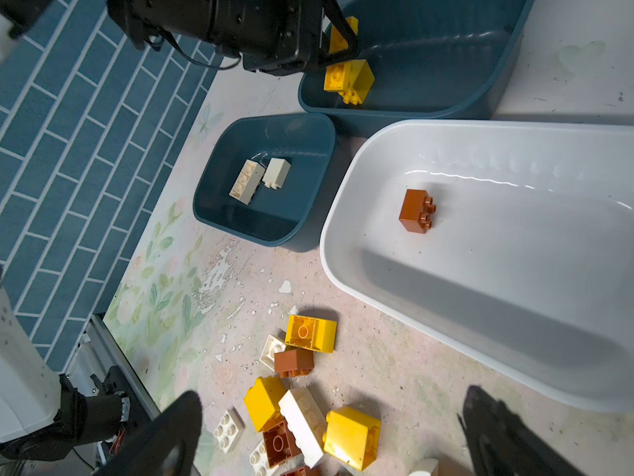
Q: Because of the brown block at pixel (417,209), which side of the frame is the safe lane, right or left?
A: left
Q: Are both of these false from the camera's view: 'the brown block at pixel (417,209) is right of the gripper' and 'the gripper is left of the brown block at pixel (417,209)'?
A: no
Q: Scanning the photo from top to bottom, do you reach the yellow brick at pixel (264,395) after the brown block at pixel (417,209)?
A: yes
